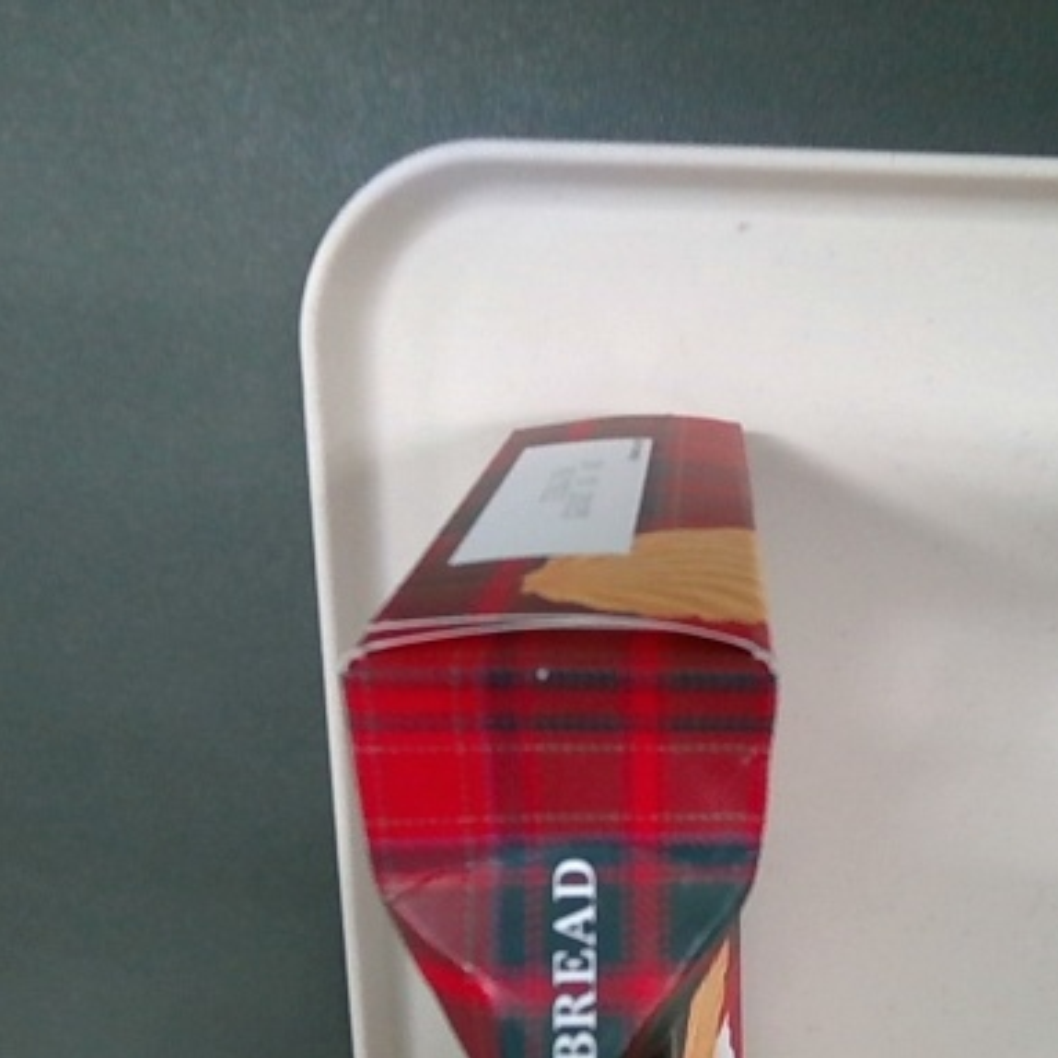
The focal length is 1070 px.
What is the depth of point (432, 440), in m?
0.202
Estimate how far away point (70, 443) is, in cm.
20.5
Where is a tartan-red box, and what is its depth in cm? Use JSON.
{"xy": [562, 683], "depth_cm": 9.9}
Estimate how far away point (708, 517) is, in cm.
13.0
